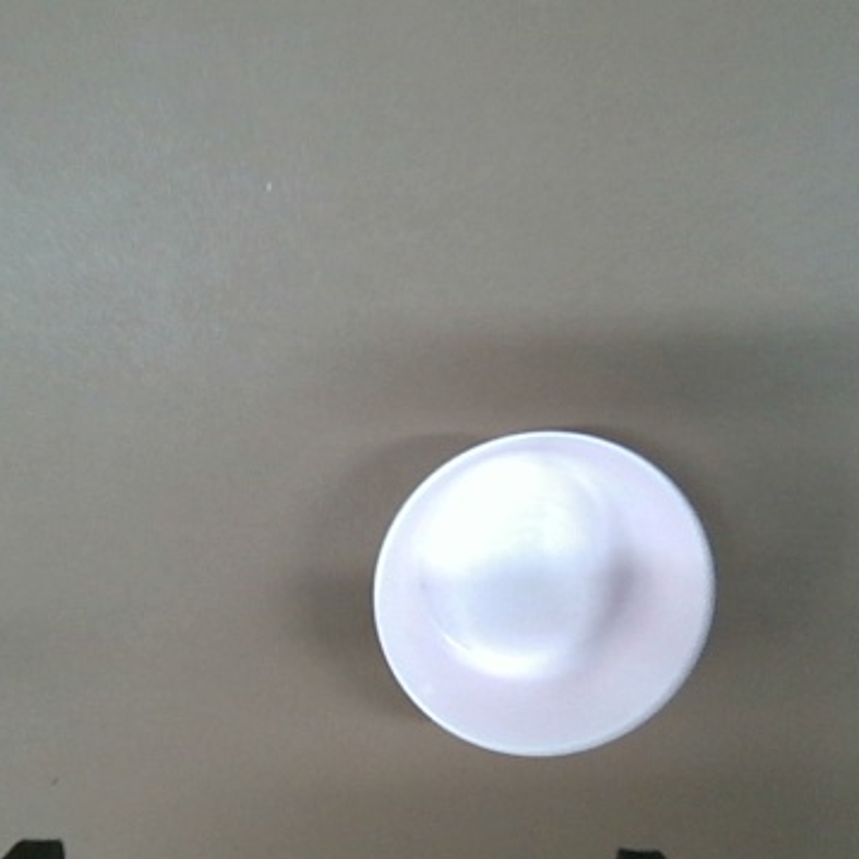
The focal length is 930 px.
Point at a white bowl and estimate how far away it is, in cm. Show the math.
Location: (545, 565)
Opposite edges: (375, 593), (713, 593)
Size in pixels = 713 - 375 = 338 px
Real size ≈ 12.1 cm
Distance from the camera = focal length × real size / size in pixels = 930 × 12.1 / 338 = 33.3 cm
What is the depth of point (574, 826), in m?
0.400
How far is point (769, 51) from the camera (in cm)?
32.7
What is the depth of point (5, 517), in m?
0.366
